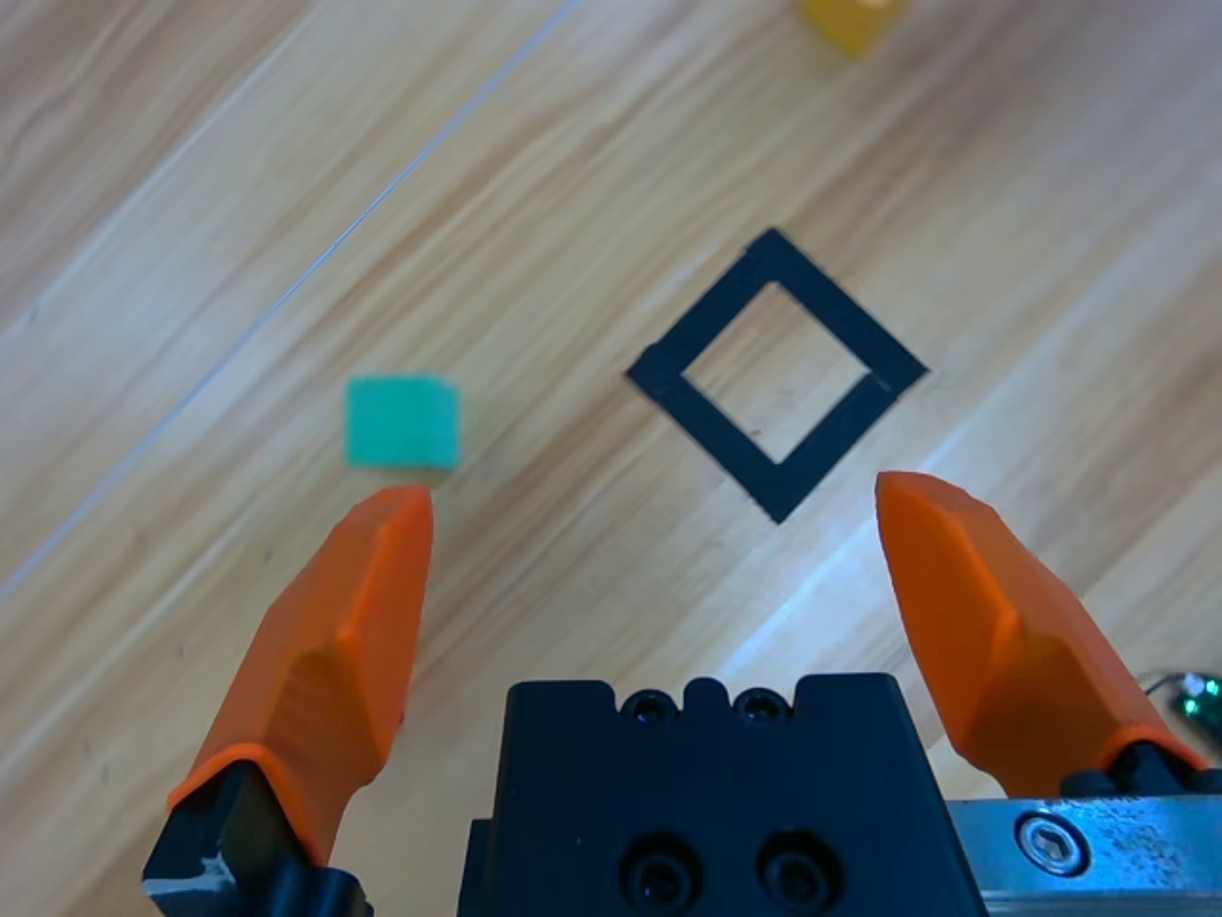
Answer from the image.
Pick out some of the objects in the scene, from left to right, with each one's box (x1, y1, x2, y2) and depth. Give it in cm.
- green cube: [348, 376, 460, 470]; 33.2 cm
- black square frame: [626, 229, 928, 523]; 35.3 cm

